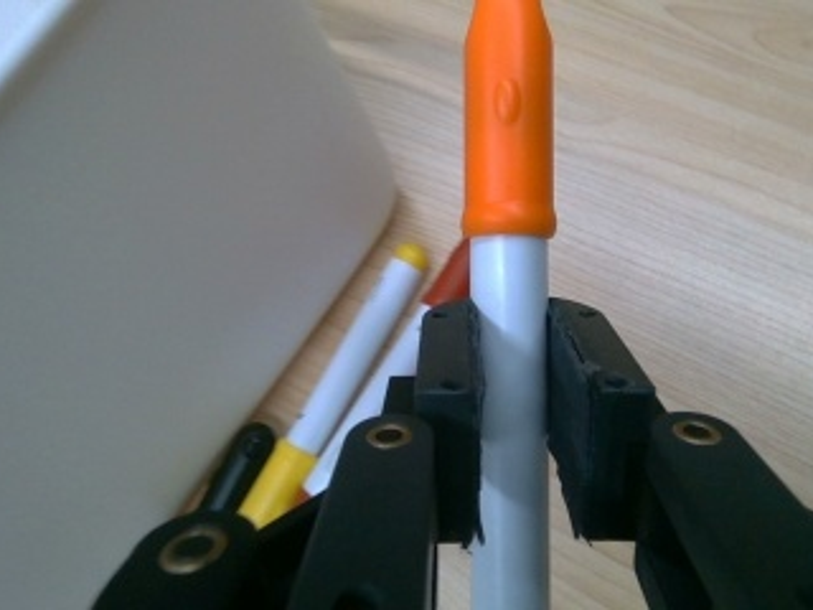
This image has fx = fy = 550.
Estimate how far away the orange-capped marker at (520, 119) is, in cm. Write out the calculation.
Physical size ≈ 1.6 cm
Edge pixels: (466, 119), (552, 119)
Size in pixels = 552 - 466 = 86 px
Distance = focal length · physical size / size in pixels = 550 · 1.6 / 86 = 10.2 cm
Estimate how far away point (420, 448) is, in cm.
6.8
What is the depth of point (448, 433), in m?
0.076
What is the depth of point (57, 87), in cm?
10.1
